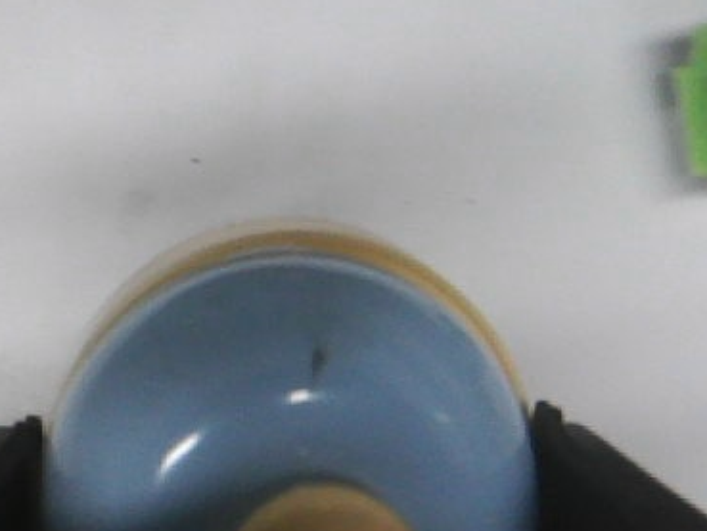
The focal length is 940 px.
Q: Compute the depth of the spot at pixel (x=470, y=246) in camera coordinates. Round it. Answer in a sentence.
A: From where the picture was taken, the spot at pixel (x=470, y=246) is about 22 centimeters away.
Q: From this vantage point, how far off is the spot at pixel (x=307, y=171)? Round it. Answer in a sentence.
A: From the viewpoint of this photo, the spot at pixel (x=307, y=171) is 21 centimeters away.
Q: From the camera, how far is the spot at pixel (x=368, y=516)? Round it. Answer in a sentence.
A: Seen from the camera, the spot at pixel (x=368, y=516) lies at a depth of 9 centimeters.
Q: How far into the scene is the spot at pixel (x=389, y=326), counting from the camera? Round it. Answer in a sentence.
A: The spot at pixel (x=389, y=326) sits 10 centimeters from the camera.
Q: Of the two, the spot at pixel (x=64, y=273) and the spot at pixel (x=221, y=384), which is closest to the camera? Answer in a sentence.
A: From the camera's viewpoint, the closer of the spot at pixel (x=64, y=273) and the spot at pixel (x=221, y=384) is the spot at pixel (x=221, y=384).
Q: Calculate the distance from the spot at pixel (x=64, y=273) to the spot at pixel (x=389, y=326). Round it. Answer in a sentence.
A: Going straight from the spot at pixel (x=64, y=273) to the spot at pixel (x=389, y=326) covers 12 centimeters.
